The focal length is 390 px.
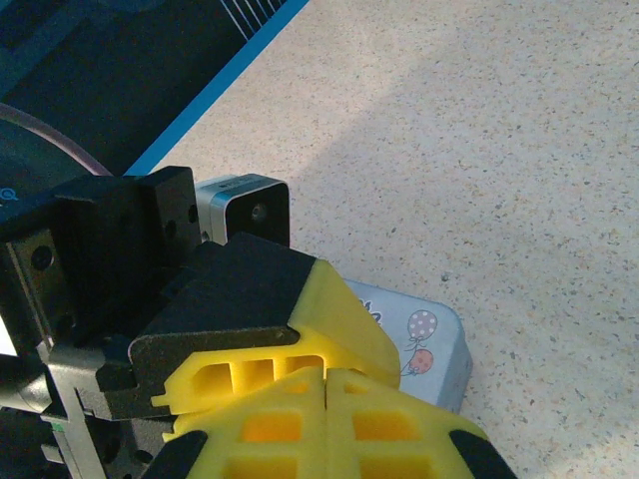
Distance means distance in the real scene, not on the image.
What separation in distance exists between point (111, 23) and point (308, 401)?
2.119ft

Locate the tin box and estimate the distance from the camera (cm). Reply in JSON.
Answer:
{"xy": [431, 344], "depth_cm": 20.3}

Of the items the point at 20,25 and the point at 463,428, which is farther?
the point at 20,25

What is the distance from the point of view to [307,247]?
37.3cm

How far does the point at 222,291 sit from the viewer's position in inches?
4.09

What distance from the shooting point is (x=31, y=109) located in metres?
0.521

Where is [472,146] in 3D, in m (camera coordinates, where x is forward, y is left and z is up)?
(0.350, -0.137, 0.088)

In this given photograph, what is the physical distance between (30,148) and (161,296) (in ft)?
1.883

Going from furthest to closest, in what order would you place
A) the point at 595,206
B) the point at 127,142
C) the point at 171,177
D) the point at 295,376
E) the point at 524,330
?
the point at 127,142
the point at 595,206
the point at 524,330
the point at 171,177
the point at 295,376

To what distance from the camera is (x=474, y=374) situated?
0.842 feet

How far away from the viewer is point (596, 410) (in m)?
0.221

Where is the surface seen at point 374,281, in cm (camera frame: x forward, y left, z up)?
(32.3, -4.4, -3.2)

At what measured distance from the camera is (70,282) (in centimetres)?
10.3

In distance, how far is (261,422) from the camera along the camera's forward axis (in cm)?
7.2

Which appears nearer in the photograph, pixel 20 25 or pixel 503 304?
pixel 503 304

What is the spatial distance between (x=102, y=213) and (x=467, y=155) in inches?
12.50

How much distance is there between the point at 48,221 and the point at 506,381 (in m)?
0.257

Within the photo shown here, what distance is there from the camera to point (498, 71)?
38.3 centimetres
